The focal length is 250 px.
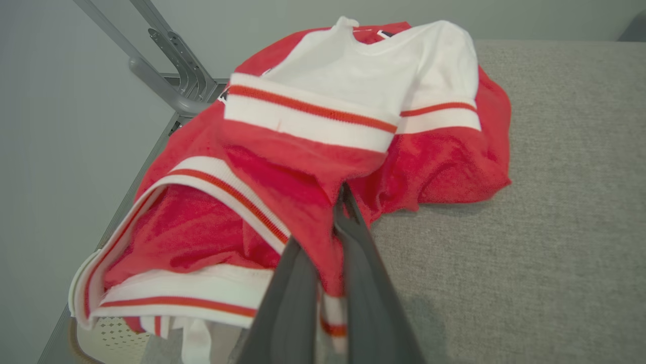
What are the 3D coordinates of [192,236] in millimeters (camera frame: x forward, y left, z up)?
(112, 59, -29)

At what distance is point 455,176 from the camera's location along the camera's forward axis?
0.389 feet

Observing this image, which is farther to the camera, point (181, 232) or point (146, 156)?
point (146, 156)

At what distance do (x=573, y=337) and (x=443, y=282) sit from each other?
0.057 metres

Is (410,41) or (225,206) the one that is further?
(410,41)

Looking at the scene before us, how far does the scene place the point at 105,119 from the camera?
52.1 cm

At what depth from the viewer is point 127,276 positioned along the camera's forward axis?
117 millimetres

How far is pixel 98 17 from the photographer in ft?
1.592

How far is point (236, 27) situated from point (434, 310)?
671mm

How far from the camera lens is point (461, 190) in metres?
0.119

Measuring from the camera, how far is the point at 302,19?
0.519 m

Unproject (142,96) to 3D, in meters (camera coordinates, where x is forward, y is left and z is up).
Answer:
(0.591, 0.438, 0.190)

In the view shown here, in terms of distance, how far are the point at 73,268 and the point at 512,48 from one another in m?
0.810

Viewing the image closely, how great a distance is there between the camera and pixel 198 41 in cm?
64.3

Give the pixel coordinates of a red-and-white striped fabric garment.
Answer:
(313,167)

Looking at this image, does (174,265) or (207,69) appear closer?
(174,265)

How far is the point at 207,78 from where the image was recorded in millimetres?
717

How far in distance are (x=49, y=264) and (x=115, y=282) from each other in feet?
1.889
